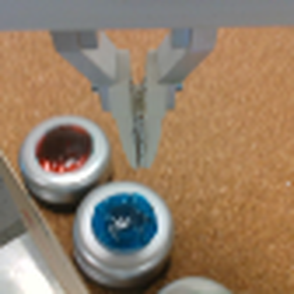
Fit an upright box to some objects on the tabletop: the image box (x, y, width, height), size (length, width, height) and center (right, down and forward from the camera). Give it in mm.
silver jar with blue lid: [18, 116, 94, 90]; [66, 61, 43]; [-60, 14, 285] mm

